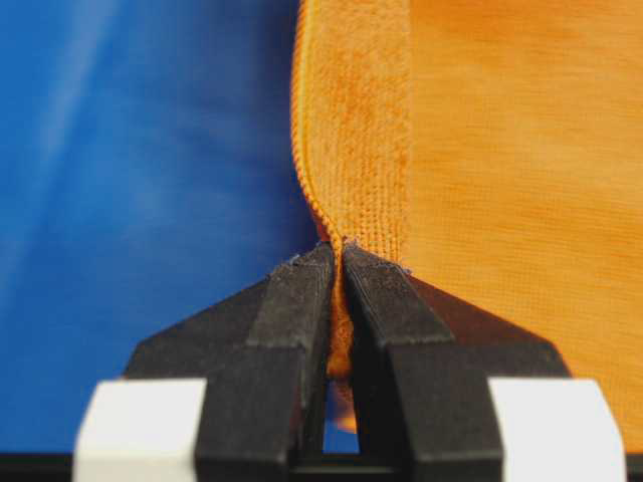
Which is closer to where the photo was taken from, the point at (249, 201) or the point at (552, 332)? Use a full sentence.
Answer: From the camera's viewpoint, the closer of the point at (249, 201) and the point at (552, 332) is the point at (552, 332).
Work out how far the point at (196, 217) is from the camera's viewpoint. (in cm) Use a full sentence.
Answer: The point at (196, 217) appears at a camera distance of 24.9cm.
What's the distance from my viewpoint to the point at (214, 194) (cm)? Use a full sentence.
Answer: Along the camera's viewing axis, the point at (214, 194) is 25.2cm out.
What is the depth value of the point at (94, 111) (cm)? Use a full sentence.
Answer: The camera sees the point at (94, 111) at a depth of 26.1cm.
